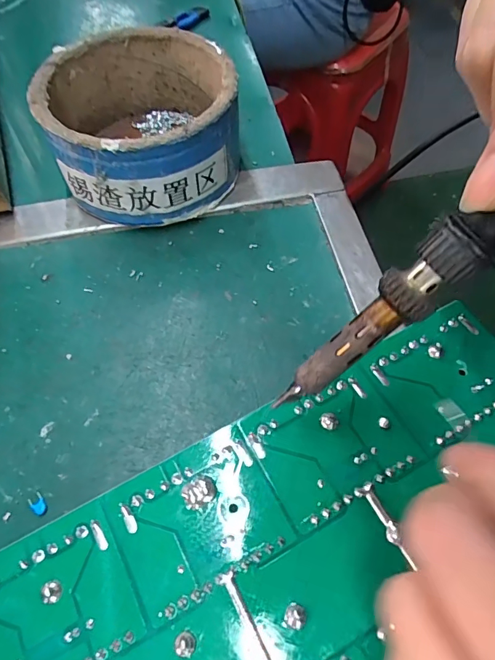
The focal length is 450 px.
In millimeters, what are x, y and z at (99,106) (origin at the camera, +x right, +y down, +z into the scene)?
(-107, -161, 325)

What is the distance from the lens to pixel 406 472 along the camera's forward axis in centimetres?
17.6

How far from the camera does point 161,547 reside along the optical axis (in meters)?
0.167

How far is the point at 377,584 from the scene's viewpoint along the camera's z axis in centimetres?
15.7

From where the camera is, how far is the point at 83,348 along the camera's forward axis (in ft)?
0.856

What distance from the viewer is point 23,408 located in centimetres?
24.5

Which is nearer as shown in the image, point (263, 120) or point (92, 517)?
point (92, 517)

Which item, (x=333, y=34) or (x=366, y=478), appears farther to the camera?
(x=333, y=34)

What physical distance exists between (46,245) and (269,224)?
148 millimetres

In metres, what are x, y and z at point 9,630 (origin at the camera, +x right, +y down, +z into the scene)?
(-0.083, 0.104, 0.156)

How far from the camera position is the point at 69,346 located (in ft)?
0.857

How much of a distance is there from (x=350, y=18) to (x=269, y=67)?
0.597 feet

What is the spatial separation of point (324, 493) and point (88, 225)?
0.226 meters

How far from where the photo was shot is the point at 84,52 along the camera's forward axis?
293 mm

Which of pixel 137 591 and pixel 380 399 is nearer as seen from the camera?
pixel 137 591

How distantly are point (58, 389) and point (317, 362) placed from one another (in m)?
0.160

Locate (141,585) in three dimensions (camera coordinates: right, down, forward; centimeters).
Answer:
(-3.8, 9.2, 16.1)

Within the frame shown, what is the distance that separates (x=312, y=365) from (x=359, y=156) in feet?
4.567

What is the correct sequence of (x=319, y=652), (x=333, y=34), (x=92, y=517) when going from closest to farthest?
(x=319, y=652) < (x=92, y=517) < (x=333, y=34)

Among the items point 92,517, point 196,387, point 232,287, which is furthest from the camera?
point 232,287

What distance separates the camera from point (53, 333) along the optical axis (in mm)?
266

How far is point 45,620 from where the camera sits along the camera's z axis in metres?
0.156

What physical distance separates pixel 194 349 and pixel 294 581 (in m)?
0.136
